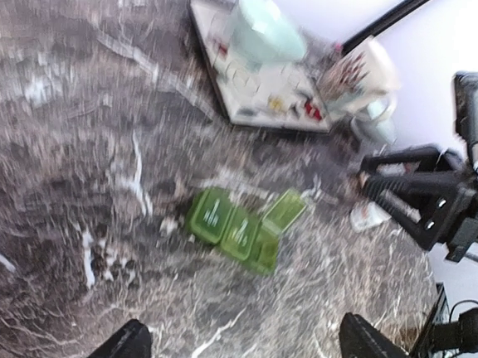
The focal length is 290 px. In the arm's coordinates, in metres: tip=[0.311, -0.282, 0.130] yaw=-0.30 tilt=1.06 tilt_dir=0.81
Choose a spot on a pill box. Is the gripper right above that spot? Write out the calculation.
Pill box: at (242, 229)
Where the gripper would land: (140, 323)
Error right in the image ≈ 0.073 m
Error up in the image ≈ 0.080 m
Image right, in the arm's axes = (cos(yaw), sin(yaw)) = (cos(-0.30), sin(-0.30)) = (0.955, -0.296)
Image up, in the arm's axes = (-sin(yaw), cos(yaw)) = (0.296, 0.955)
Move = error right * image right + error up * image up = 0.073 * (0.955, -0.296) + 0.080 * (0.296, 0.955) = (0.093, 0.055) m
Target = tip + move = (0.311, -0.282) + (0.093, 0.055) = (0.404, -0.227) m
Distance to move = sqrt(0.093^2 + 0.055^2) = 0.108 m
Lined up (within 0.02 m)? 0.108 >= 0.02, so no
